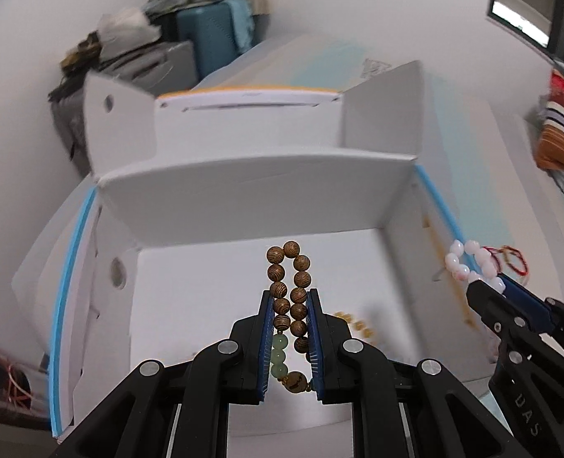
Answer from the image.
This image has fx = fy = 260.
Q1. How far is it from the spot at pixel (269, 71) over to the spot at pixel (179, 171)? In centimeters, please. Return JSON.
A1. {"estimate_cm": 65.3}

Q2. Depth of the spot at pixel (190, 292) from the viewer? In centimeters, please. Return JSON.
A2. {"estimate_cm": 26.5}

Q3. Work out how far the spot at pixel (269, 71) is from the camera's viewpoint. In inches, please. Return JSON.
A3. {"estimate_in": 27.2}

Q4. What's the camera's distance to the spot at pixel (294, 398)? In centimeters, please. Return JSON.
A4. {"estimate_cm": 20.3}

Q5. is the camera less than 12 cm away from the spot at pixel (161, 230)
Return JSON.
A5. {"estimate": false}

